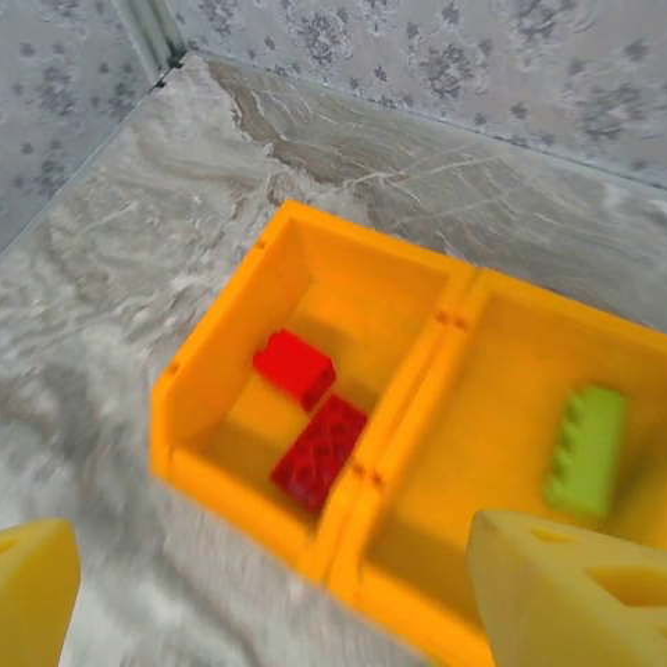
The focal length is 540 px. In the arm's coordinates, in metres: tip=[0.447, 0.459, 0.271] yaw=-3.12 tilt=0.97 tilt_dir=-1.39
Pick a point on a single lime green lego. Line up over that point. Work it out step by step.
Single lime green lego: pixel (587, 448)
Spot straight below the gripper: (363, 602)
Offset right in the image: about 0.118 m
Offset up in the image: about 0.067 m
Image right, in the arm's axes = (cos(yaw), sin(yaw)) = (cos(-3.12), sin(-3.12)) = (-1.000, -0.022)
Image up, in the arm's axes = (-sin(yaw), cos(yaw)) = (0.022, -1.000)
Move = offset right * image right + offset up * image up = 0.118 * (-1.000, -0.022) + 0.067 * (0.022, -1.000) = (-0.117, -0.070) m
New position = tip + move = (0.447, 0.459) + (-0.117, -0.070) = (0.330, 0.389) m
Distance to move = sqrt((-0.117)^2 + (-0.070)^2) = 0.136 m
Lined up before moving (within 0.02 m)? 0.136 >= 0.02, so no
